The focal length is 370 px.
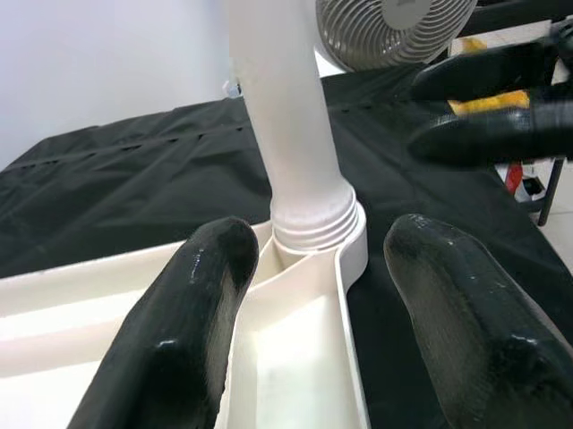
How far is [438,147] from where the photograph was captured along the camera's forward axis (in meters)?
0.189

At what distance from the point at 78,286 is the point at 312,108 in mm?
188

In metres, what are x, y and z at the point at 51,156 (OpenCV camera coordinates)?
(-0.324, -0.078, 0.489)

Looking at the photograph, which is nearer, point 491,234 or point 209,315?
point 209,315

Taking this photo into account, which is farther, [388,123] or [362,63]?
[362,63]

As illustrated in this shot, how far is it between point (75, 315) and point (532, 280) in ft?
0.864

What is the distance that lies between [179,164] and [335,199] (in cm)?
24.1

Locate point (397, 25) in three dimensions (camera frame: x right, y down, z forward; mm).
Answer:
(151, -265, 504)

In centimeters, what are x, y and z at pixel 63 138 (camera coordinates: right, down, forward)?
(-34.0, -11.3, 54.0)

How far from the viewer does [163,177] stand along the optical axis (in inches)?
14.69

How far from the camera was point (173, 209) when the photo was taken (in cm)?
32.1

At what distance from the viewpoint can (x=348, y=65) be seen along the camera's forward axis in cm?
56.0

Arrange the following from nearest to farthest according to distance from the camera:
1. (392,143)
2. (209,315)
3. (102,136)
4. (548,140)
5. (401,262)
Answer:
(209,315)
(401,262)
(548,140)
(392,143)
(102,136)

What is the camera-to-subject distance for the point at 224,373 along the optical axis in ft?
0.236

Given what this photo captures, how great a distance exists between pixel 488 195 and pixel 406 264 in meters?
0.191

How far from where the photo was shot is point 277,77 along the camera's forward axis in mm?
165

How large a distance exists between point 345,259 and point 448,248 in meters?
0.127

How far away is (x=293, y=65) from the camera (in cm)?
16.4

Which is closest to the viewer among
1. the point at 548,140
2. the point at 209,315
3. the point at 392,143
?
the point at 209,315

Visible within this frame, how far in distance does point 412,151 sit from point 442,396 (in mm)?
154

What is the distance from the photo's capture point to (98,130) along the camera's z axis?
537mm

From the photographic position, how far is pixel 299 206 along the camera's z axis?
0.652 feet

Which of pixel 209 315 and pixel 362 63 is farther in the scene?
pixel 362 63
